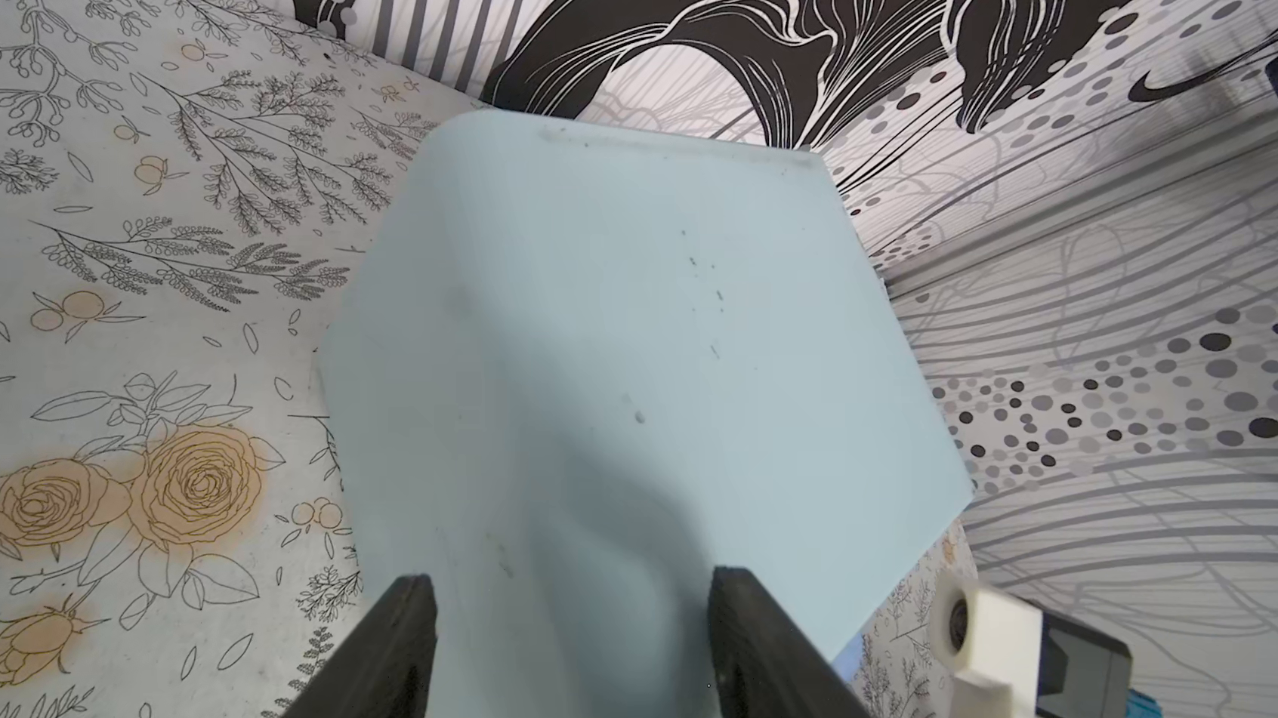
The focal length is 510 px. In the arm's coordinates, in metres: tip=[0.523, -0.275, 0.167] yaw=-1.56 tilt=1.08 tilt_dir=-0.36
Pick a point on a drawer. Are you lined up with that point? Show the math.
Drawer: at (600, 333)
Where the gripper would land if lowered straight down: (565, 591)
Gap right in the image ≈ 0.000 m
Gap up in the image ≈ 0.045 m
Image right, in the arm's axes = (cos(yaw), sin(yaw)) = (cos(-1.56), sin(-1.56)) = (0.011, -1.000)
Image up, in the arm's axes = (-sin(yaw), cos(yaw)) = (1.000, 0.011)
Move = gap right · image right + gap up · image up = 0.000 · (0.011, -1.000) + 0.045 · (1.000, 0.011) = (0.045, 0.000) m
New position = tip + move = (0.523, -0.275) + (0.045, 0.000) = (0.568, -0.275) m
Length of the move = √(0.045² + 0.000²) = 0.045 m
Lined up (within 0.02 m)? 0.045 ≥ 0.02, so no
